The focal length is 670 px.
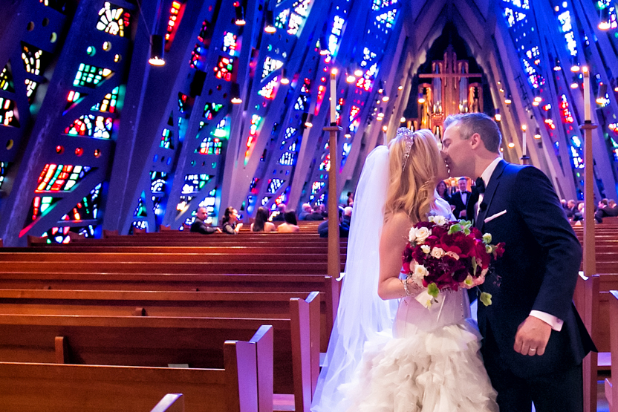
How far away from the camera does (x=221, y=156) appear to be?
554 inches

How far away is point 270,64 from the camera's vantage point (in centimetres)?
1543

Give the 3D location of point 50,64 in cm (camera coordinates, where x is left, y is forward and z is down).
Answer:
(323, 916, -182)

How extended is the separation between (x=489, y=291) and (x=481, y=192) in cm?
42

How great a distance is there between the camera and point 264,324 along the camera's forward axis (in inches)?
120

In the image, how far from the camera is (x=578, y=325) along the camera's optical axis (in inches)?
88.2

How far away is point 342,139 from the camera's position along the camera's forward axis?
21099mm

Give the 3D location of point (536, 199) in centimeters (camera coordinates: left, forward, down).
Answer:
(-83, 232, -2)

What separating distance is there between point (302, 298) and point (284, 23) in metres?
13.3

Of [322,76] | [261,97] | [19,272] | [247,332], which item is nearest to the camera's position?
[247,332]

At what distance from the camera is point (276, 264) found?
18.4 ft

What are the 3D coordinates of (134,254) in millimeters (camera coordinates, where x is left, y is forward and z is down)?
(1611, 6734, 455)

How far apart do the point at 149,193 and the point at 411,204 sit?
10.1m

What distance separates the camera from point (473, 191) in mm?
2731

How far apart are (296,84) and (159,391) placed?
1539cm

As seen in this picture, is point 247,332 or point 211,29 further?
point 211,29

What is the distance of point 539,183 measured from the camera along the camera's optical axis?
2.38 meters

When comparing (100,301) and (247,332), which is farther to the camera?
(100,301)

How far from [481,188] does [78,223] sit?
8957 mm

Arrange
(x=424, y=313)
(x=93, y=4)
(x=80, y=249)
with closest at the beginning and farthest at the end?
1. (x=424, y=313)
2. (x=80, y=249)
3. (x=93, y=4)

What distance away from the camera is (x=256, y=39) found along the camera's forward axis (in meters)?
14.0

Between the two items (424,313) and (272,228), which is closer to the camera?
(424,313)

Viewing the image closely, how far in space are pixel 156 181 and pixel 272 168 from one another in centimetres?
509
